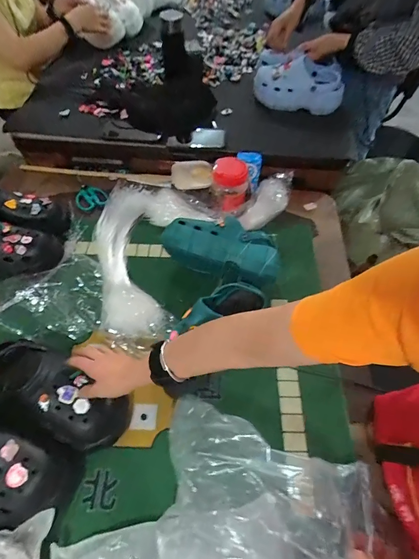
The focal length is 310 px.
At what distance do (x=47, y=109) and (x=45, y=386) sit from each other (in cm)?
84.5

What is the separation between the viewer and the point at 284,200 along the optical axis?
87.7cm

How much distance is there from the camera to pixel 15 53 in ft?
3.355

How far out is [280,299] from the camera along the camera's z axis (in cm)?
72.9

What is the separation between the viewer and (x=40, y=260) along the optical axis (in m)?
0.733

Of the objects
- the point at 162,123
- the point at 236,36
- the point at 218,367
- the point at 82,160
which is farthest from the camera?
the point at 236,36

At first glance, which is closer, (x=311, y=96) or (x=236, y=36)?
(x=311, y=96)

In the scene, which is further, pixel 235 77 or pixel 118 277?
pixel 235 77

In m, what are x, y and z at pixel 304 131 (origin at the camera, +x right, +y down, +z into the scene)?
(0.337, -0.525, 1.106)

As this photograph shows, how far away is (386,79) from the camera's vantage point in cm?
92.9

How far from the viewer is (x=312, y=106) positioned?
3.092 feet

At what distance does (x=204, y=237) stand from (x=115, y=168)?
48.8 centimetres

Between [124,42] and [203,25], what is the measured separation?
47.0 centimetres

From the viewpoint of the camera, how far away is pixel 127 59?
1150 millimetres

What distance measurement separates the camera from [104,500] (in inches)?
20.00

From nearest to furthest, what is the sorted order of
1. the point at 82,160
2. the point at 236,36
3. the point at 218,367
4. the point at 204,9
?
the point at 218,367 → the point at 82,160 → the point at 236,36 → the point at 204,9

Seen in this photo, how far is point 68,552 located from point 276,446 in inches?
14.06

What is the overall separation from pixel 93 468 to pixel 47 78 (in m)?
1.211

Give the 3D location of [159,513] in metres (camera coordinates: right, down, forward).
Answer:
(-0.081, 0.376, 0.501)

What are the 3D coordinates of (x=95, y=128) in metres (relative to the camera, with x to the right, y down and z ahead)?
(-0.367, -0.487, 1.001)

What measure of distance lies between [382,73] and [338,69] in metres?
0.123

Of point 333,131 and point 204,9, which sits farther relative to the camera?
point 204,9

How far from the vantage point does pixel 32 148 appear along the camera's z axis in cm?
93.6
